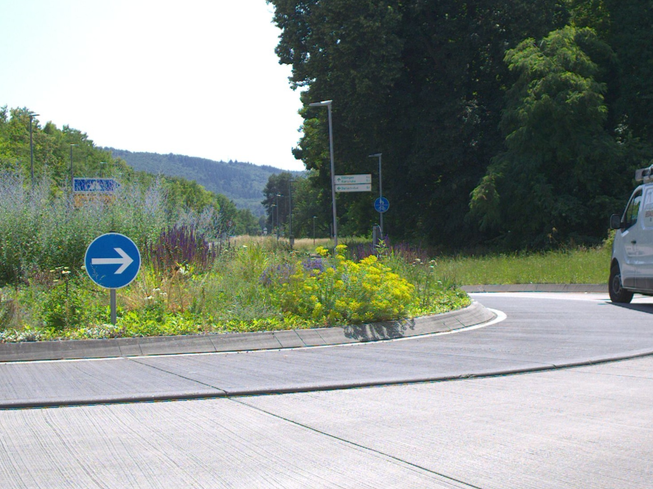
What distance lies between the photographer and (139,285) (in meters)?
16.2

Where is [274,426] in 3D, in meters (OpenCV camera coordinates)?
(-0.37, 1.27, 10.70)

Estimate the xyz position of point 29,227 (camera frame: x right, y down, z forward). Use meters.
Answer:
(-3.74, -0.21, 19.16)

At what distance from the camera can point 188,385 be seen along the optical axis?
41.6 feet

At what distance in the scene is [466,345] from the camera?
16.3 metres

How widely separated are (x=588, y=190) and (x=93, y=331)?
40933 mm

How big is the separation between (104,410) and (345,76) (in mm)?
51360

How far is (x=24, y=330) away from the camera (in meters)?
15.5

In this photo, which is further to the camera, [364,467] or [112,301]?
[112,301]

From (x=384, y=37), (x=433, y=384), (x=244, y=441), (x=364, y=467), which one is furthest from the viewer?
(x=384, y=37)

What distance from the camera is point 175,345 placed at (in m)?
15.4

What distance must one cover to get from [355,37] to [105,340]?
45.9 metres

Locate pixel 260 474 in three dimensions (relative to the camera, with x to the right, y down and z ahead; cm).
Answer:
(-39, 135, 900)

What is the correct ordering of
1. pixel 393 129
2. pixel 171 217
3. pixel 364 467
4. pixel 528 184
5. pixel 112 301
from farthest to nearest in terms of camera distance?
pixel 393 129 → pixel 528 184 → pixel 171 217 → pixel 112 301 → pixel 364 467

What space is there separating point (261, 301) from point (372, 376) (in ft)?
12.8

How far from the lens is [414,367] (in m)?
14.0

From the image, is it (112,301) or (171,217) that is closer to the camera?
(112,301)

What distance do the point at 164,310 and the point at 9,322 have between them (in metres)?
1.68

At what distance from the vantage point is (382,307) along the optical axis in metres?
16.8

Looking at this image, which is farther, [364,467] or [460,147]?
[460,147]

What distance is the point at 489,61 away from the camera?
212 feet

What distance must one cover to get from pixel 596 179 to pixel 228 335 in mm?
40364

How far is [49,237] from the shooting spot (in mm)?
19554
